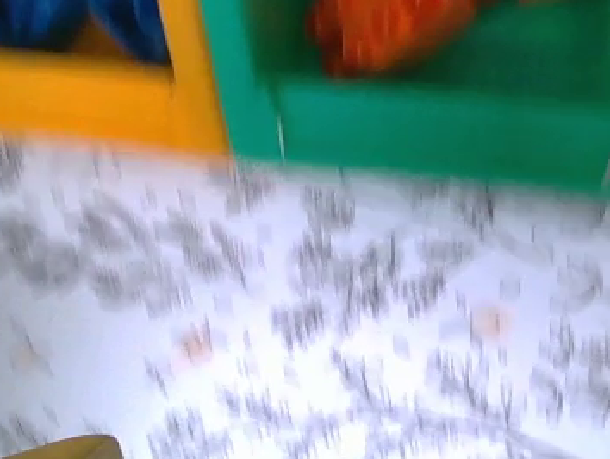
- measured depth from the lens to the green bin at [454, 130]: 0.175 m
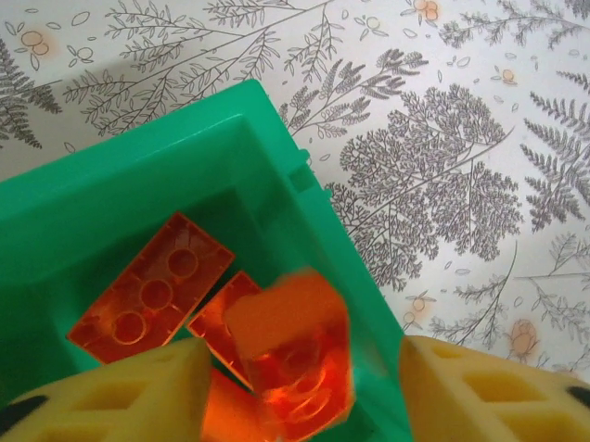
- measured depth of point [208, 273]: 0.151 m
